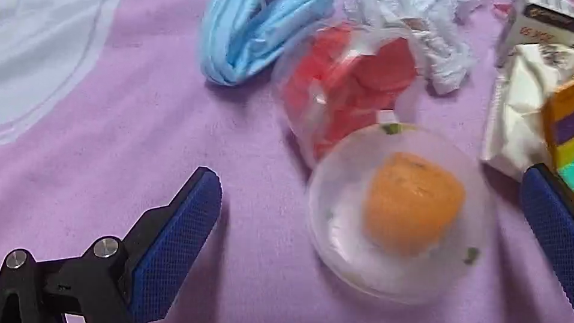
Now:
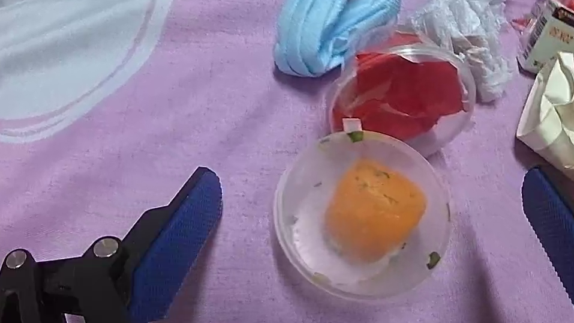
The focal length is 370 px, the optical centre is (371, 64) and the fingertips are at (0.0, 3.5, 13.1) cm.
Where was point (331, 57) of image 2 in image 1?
[248, 62]
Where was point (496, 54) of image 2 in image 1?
[451, 38]
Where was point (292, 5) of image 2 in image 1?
[210, 8]
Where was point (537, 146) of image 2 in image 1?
[489, 153]
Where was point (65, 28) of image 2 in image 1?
[32, 42]
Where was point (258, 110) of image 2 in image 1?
[178, 112]
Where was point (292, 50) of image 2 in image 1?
[206, 57]
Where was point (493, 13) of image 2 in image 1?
out of view
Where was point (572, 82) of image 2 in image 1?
[540, 79]
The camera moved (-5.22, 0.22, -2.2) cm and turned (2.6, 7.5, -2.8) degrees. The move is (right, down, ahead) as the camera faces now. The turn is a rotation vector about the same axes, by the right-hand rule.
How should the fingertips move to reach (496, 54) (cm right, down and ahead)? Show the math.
In image 1: (451, 38)
Lens distortion: small
Without the rotation = (451, 38) rotated by (-2.6, -7.5, 2.8) degrees = (402, 58)
Parallax in x = 402 - 496 = -94 px
Pixels from centre = 402 - 371 = 31 px
Depth = (focal length * move right - pixels from centre * move ahead) / parallax = (370 * (-5.22) - 31 * (-2.2)) / (-94) = (-1931.4 - (-68.2)) / (-94) = -1863.2 / (-94) = 19.8 cm
Right of the camera ≈ 7.0 cm
Down from the camera ≈ -0.5 cm
Offset = (right, down, depth) - fingertips = (7.0, -0.5, 19.8) - (0.0, 3.5, 13.1) = (7.0, -4.0, 6.7) cm
Between the fingers? no
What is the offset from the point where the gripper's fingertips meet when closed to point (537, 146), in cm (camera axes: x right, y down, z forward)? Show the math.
In image 1: (489, 153)
Lens distortion: too large to triangulate
Depth ≈ 16.6 cm
Right of the camera ≈ 8.2 cm
Down from the camera ≈ 4.0 cm
Offset = (right, down, depth) - fingertips = (8.2, 4.0, 16.6) - (0.0, 3.5, 13.1) = (8.2, 0.5, 3.5) cm
Between the fingers? no
